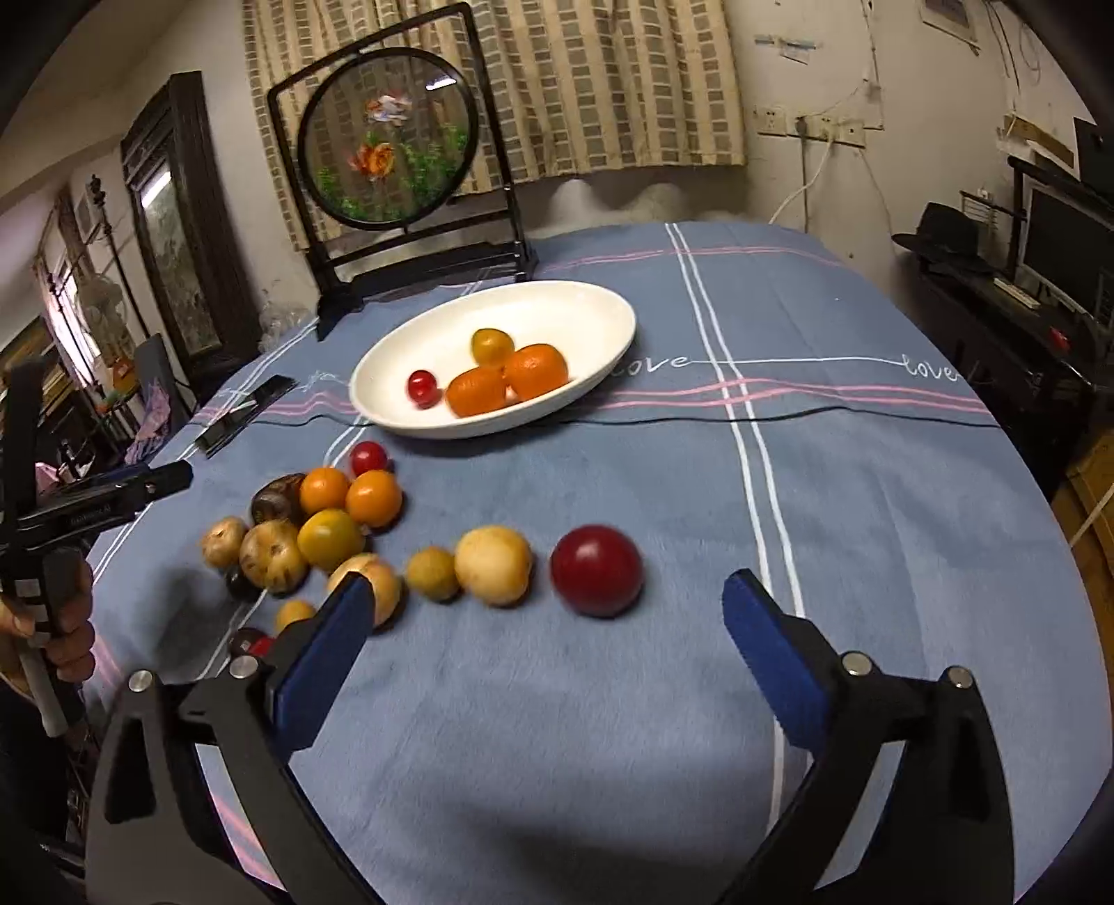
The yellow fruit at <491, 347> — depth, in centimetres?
Around 34.2 cm.

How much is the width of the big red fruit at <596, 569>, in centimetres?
Around 4.0 cm.

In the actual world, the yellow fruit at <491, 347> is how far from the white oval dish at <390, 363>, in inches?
Around 5.0 in.

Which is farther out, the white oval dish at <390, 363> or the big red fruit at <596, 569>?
The white oval dish.

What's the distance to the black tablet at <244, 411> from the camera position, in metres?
Around 0.434 m.

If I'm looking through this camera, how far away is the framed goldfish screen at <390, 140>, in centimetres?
Around 46.1 cm.

